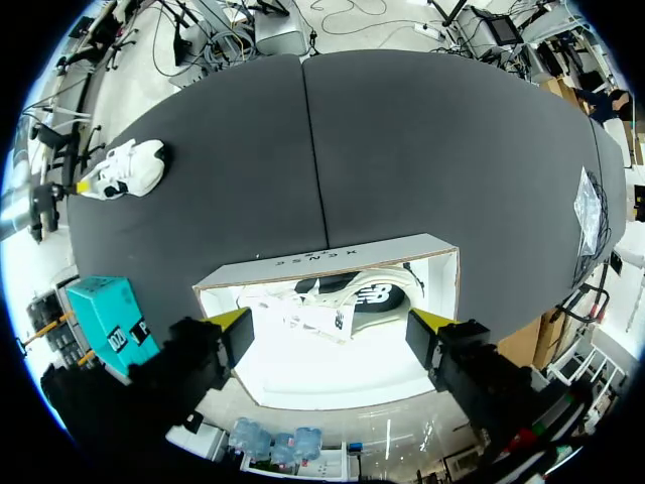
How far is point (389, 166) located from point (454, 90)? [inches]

about 8.9 in

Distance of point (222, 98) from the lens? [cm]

about 30.3 cm

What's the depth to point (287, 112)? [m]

about 0.308 m

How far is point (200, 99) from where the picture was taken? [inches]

about 11.9 in

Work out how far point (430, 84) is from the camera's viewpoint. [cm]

about 28.2 cm

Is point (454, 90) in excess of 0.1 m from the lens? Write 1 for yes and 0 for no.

1

